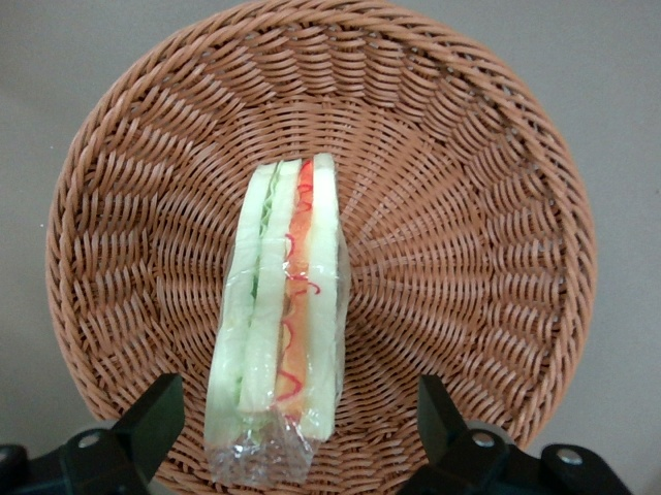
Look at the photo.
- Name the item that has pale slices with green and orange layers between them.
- a sandwich
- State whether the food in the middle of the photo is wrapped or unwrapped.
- wrapped in clear plastic
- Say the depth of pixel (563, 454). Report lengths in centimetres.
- 9.6 centimetres
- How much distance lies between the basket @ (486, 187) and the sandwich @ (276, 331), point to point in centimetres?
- 15.4 centimetres
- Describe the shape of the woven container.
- It is round, with a raised rim.
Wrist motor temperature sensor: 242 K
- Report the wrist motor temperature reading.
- 242 K
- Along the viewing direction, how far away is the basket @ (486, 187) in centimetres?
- 23.6 centimetres
